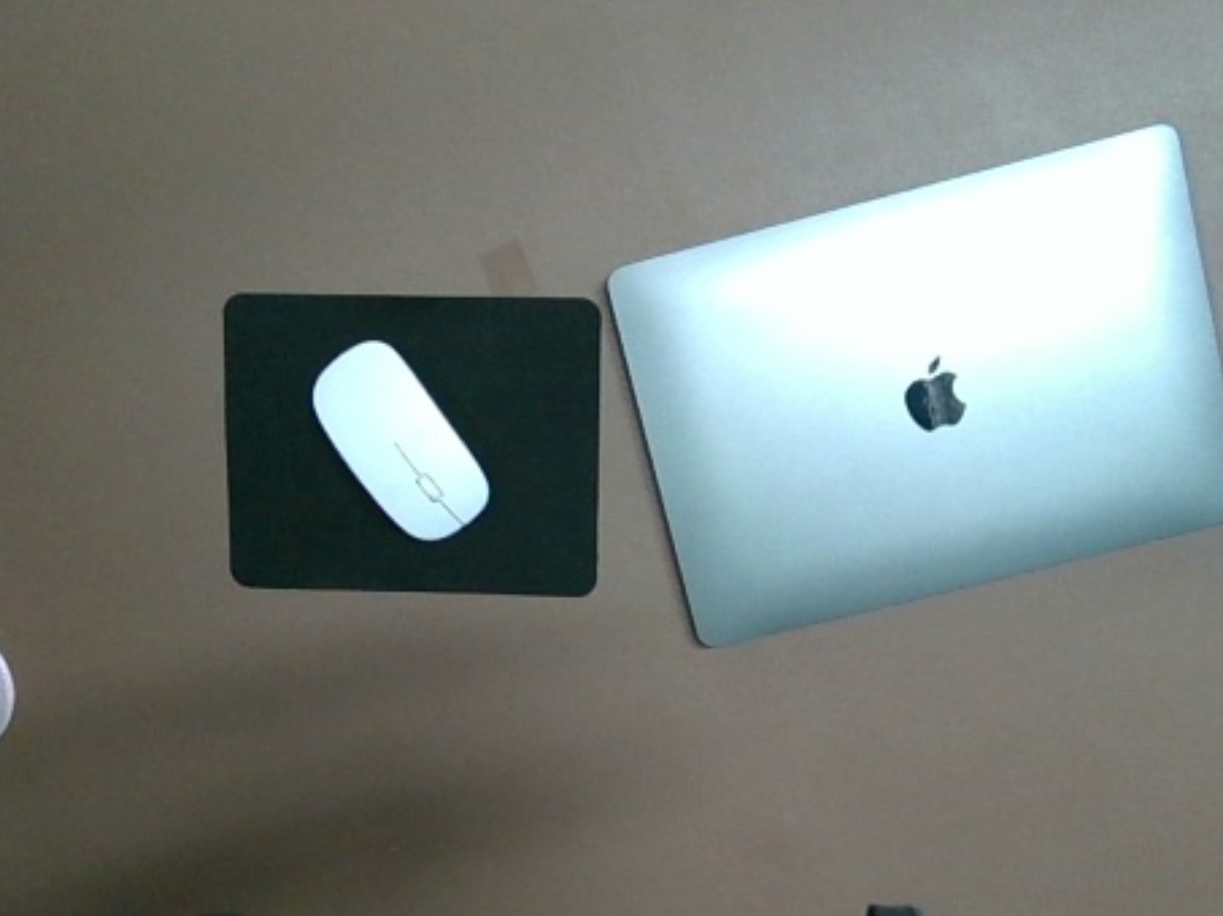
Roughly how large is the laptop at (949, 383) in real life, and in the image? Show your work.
True span ≈ 30.1 cm
Edge pixels: (652, 458), (1210, 319)
Apparent span = √((1210 - 652)² + (458 - 319)²) = 575 px
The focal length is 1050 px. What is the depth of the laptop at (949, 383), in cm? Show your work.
Depth = focal length × true span / apparent span = 1050 × 30.1 / 575 = 55.0 cm
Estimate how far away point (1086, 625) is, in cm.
57.1
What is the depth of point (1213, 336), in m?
0.544
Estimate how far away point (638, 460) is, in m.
0.570
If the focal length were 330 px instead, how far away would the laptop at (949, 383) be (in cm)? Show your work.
Depth = focal length × true span / apparent span = 330 × 30.1 / 575 = 17.3 cm
